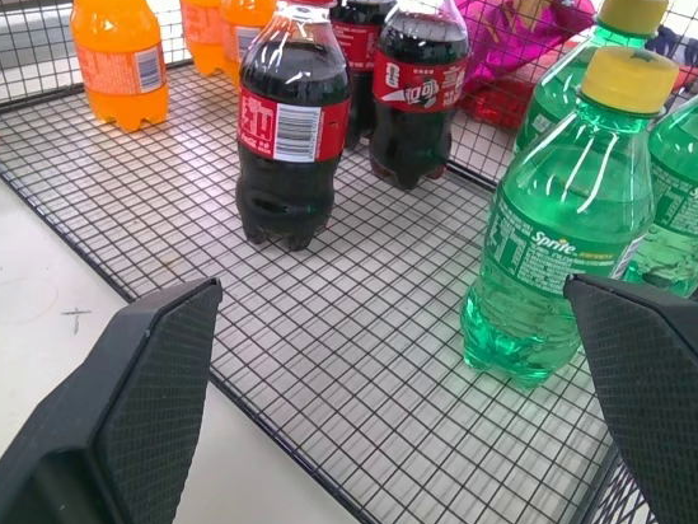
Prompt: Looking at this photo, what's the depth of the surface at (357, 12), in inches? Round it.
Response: Roughly 14in.

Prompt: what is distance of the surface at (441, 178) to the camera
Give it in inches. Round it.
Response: That's 16in.

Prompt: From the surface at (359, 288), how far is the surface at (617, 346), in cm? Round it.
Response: roughly 23cm

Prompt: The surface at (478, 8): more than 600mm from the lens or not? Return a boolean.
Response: false

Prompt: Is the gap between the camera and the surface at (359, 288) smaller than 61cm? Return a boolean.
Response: true

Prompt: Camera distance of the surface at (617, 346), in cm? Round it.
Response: Approximately 9cm.

